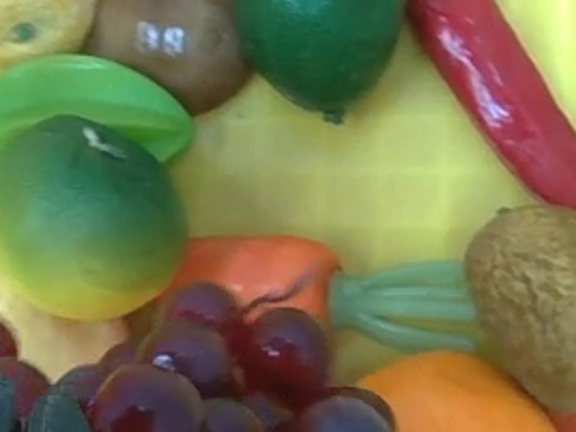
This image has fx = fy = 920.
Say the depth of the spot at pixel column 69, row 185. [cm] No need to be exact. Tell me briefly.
Roughly 29 centimeters.
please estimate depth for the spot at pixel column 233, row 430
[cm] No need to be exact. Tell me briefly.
The depth is 16 centimeters.
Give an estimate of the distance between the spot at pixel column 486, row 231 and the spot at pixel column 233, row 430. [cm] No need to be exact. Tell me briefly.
Around 18 centimeters.
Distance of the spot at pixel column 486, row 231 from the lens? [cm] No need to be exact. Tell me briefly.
The spot at pixel column 486, row 231 sits about 32 centimeters away.
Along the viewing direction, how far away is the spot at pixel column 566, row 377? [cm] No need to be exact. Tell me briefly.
It's 30 centimeters away.
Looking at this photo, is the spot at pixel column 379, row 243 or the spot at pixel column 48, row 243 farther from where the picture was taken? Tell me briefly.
It would be the spot at pixel column 379, row 243.
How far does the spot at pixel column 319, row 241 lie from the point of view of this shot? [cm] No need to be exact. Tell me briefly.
Looks like 36 centimeters.
